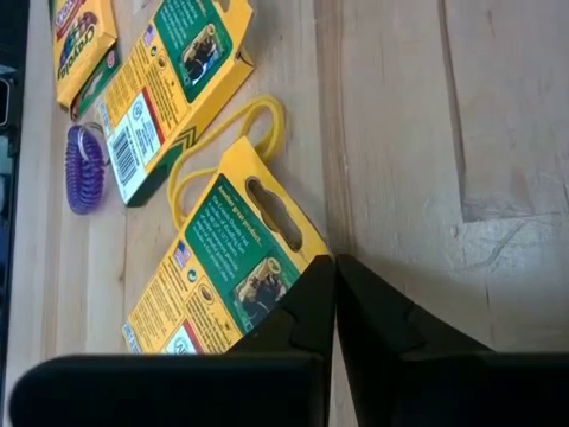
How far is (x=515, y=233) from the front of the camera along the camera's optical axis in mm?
90

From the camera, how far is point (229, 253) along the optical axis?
0.453 feet

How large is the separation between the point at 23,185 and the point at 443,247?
1.148 ft

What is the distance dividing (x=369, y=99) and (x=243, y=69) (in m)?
0.059

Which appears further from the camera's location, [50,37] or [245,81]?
[50,37]

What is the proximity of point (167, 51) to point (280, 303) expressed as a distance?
0.495 feet

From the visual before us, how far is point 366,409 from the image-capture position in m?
0.077

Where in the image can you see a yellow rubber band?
(238,133)

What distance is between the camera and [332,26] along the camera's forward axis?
13.3cm

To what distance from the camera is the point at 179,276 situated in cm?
15.6

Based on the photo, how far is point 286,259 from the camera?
0.122m

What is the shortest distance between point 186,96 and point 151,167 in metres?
0.038

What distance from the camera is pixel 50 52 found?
1.050 ft

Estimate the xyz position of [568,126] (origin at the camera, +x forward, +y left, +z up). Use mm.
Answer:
(85, -65, 20)

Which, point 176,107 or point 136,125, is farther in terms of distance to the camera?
point 136,125

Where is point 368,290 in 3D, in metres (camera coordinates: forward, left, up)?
(0.081, -0.018, -0.016)

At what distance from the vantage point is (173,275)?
15.9cm
